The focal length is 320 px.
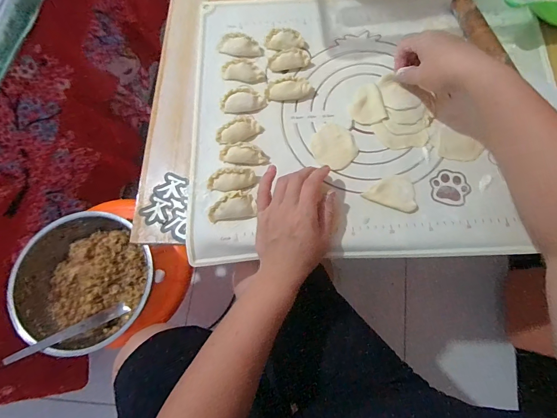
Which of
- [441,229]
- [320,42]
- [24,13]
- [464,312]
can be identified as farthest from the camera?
[464,312]

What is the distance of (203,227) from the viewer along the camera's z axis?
408 millimetres

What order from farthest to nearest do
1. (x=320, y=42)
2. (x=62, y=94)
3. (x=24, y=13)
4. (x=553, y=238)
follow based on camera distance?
(x=62, y=94) → (x=24, y=13) → (x=320, y=42) → (x=553, y=238)

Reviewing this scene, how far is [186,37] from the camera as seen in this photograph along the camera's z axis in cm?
49.6

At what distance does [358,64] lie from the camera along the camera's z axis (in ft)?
1.46

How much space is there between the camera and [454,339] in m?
0.81

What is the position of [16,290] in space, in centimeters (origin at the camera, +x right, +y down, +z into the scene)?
(-42.6, 13.4, 57.9)

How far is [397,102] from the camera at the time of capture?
41.3 centimetres

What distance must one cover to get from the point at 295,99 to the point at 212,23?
18.6 centimetres

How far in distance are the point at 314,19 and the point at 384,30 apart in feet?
0.34

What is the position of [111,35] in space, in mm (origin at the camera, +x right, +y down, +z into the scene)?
(-408, -430, 846)

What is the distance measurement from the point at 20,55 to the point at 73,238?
35.0 cm

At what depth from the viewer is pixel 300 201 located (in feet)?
1.14

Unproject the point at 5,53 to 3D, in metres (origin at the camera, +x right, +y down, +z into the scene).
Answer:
(-0.473, -0.273, 0.621)

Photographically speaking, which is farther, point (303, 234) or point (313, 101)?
point (313, 101)

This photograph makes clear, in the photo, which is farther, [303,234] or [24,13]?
[24,13]

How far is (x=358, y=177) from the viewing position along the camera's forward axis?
40.3cm

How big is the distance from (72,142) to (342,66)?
621 millimetres

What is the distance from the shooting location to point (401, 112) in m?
0.41

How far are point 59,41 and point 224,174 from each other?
0.57 metres

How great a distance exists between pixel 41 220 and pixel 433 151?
74.4 cm

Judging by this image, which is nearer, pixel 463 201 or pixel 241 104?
pixel 463 201

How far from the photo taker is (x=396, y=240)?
375mm
